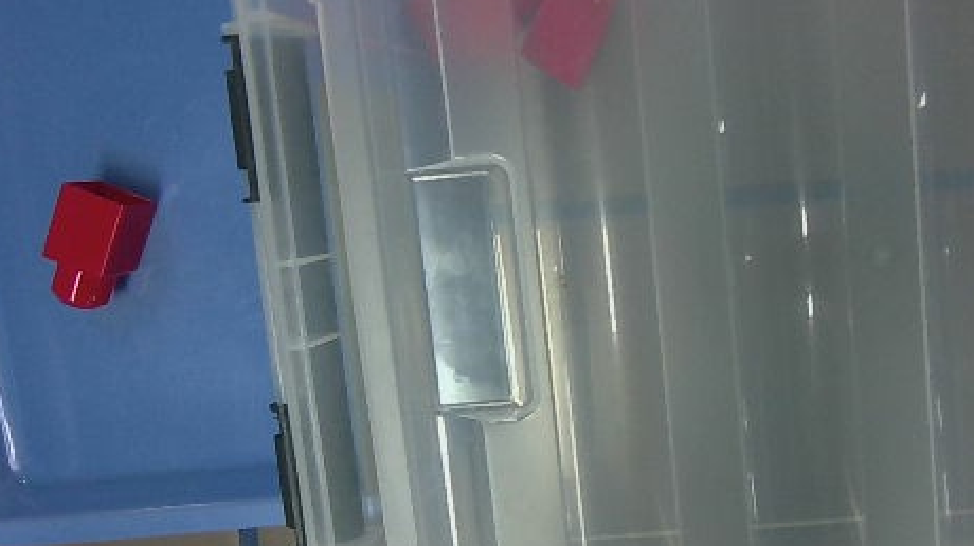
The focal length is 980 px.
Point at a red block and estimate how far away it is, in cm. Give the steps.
Position in the image: (96, 246)
Edge pixels: (77, 307), (112, 184)
Span in pixels = sqrt((112 - 77)^2 + (307 - 184)^2) = 128 px
True span ≈ 6.2 cm
Distance from the camera = focal length * true span / span in pixels = 980 * 6.2 / 128 = 47.5 cm
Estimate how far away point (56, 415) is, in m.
0.50
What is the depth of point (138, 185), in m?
0.48
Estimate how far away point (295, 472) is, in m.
0.31
